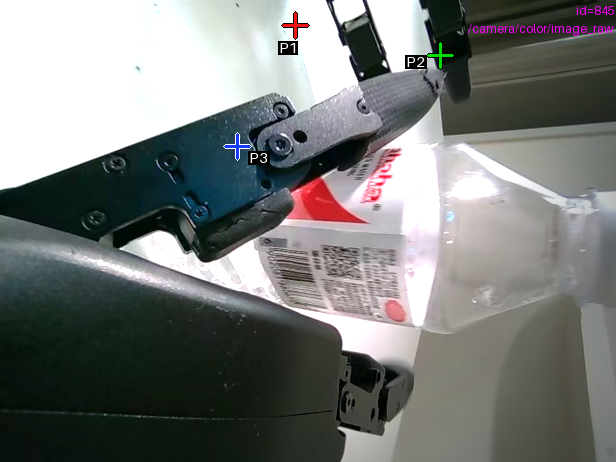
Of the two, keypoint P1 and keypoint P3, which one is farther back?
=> Keypoint P1
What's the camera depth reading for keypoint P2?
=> Roughly 24.8 cm
